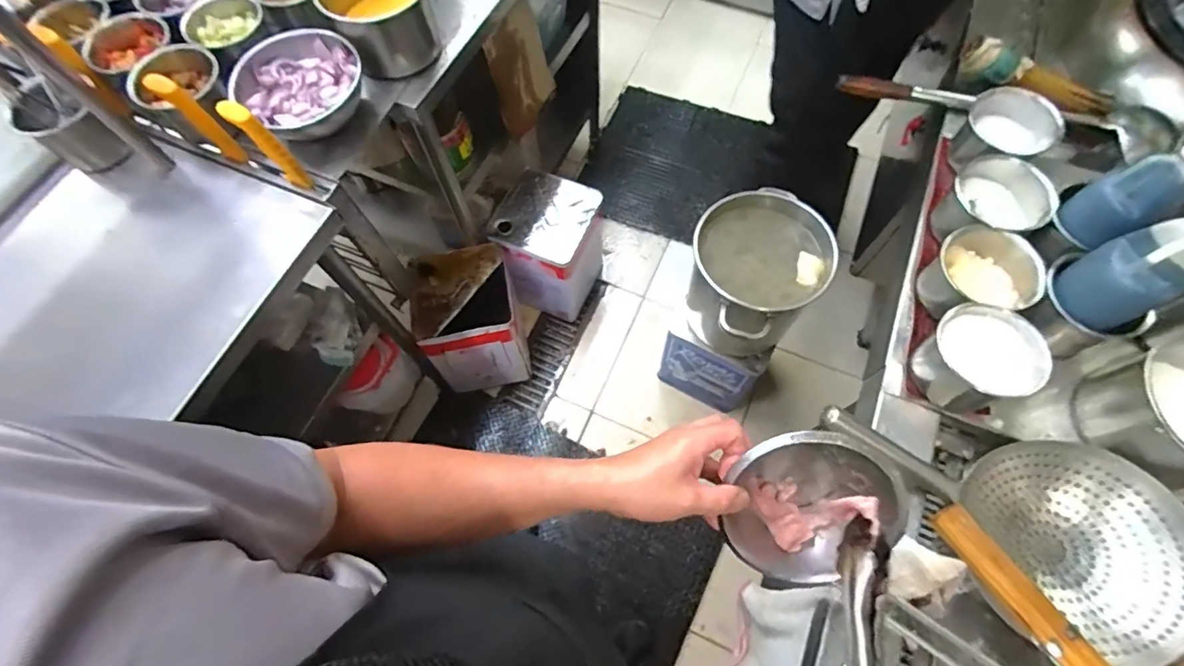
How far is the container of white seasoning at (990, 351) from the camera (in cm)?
66.6
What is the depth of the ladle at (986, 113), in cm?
84.4
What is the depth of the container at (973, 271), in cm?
71.2
